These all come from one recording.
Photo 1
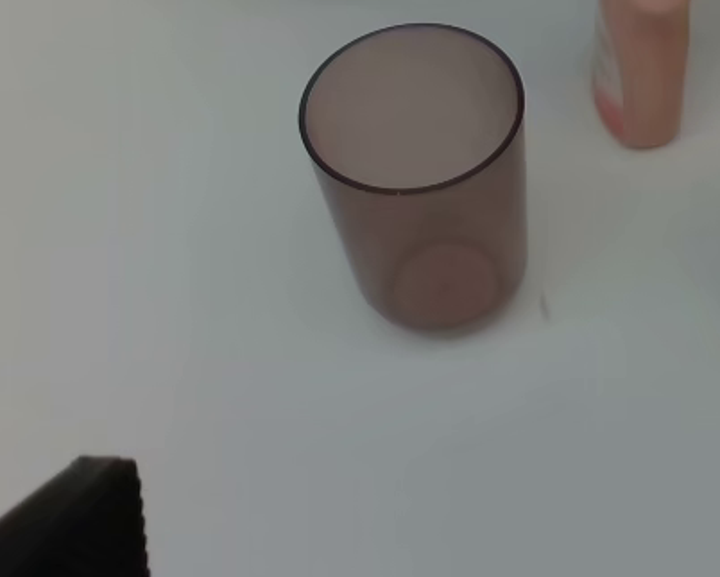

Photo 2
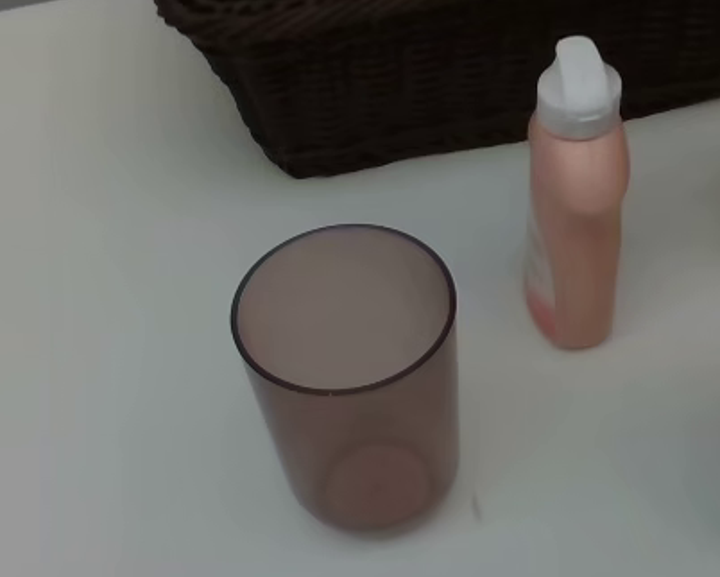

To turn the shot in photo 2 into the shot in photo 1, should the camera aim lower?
yes
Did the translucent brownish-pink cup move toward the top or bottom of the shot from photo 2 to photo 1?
top
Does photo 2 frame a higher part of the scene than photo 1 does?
yes
